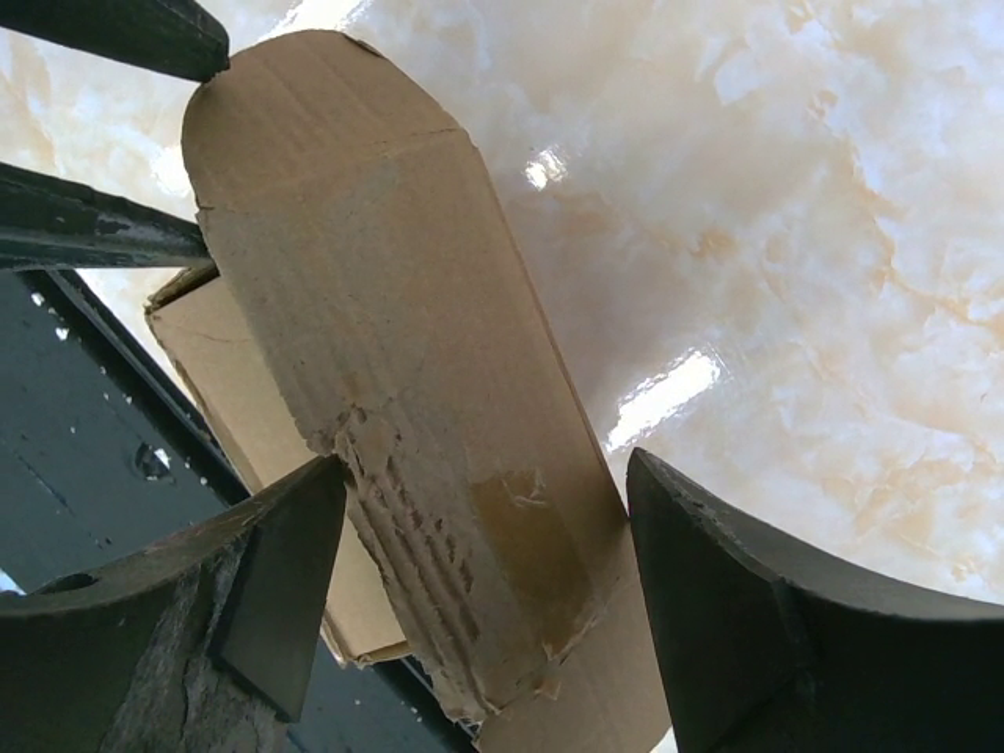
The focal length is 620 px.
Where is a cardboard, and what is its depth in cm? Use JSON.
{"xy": [353, 223], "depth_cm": 10.7}
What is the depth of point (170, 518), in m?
0.277
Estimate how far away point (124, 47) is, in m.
0.102
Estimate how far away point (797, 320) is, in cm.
22.5
